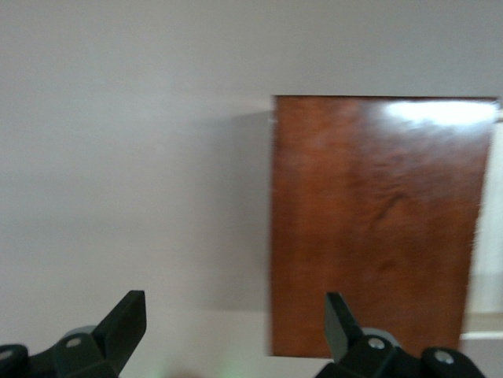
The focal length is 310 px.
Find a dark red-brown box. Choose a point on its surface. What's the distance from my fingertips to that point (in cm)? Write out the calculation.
Where the fingertips would meet: pixel (234, 307), depth ~ 16.4 cm
Dark red-brown box: pixel (373, 221), depth ~ 37.5 cm
Ahead = object depth - fingertip depth = 37.5 - 16.4 = 21.1 cm
Right of the fingertips ~ 15.8 cm
Down from the fingertips ~ -2.6 cm
Total distance = sqrt(ahead**2 + right**2 + down**2) = sqrt(21.1**2 + 15.8**2 + (-2.6)**2) = 26.5 cm
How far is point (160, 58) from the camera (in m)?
0.557
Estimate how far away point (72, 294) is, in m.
0.656
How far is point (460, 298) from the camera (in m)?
0.385
